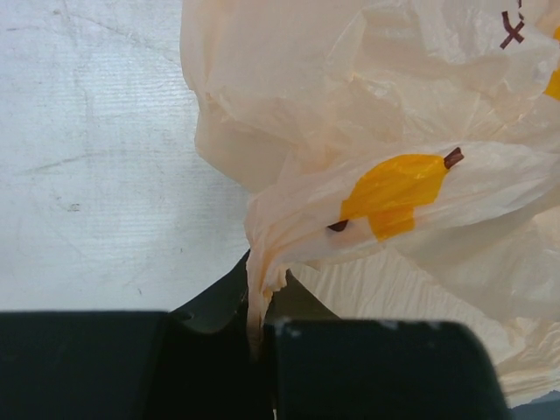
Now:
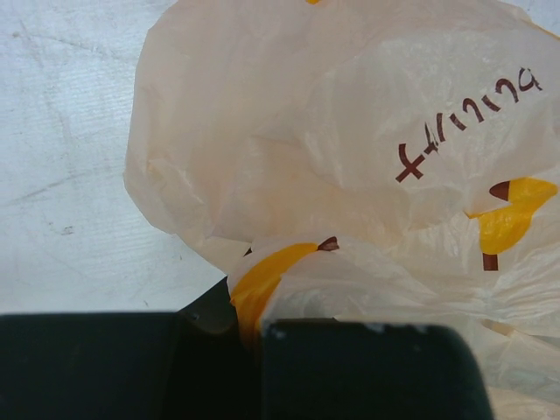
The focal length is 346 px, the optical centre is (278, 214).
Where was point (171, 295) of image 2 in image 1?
[166, 286]
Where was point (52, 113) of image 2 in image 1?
[78, 91]
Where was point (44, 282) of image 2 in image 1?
[42, 255]
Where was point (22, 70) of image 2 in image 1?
[56, 46]
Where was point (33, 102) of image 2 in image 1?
[62, 78]
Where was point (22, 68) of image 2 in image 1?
[57, 44]
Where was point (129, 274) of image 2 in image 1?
[128, 259]
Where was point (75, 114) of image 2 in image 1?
[100, 94]
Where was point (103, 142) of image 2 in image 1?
[123, 125]
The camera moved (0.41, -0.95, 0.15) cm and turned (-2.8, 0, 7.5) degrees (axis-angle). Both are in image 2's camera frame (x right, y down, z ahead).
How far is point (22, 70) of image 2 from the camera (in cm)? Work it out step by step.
Match in image 1: (56, 46)
Lens distortion: small
With the camera's turn undone = (56, 46) rotated by (2.8, 0, -7.5) degrees = (29, 56)
Disparity in y = 56 - 70 = -14 px
Pixels from centre = 56 - 214 = -158 px
Depth = (focal length · move down - pixels from centre · move ahead) / disparity = (346 · (-0.95) - (-158) · 0.15) / (-14) = (-328.7 - (-23.7)) / (-14) = -305 / (-14) = 21.8 cm
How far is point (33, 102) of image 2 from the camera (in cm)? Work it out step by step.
Match in image 1: (62, 78)
Lens distortion: small
With the camera's turn undone = (62, 78) rotated by (2.8, 0, -7.5) degrees = (41, 88)
Disparity in y = 88 - 102 = -14 px
Pixels from centre = 88 - 214 = -126 px
Depth = (focal length · move down - pixels from centre · move ahead) / disparity = (346 · (-0.95) - (-126) · 0.15) / (-14) = (-328.7 - (-18.9)) / (-14) = -309.8 / (-14) = 22.1 cm
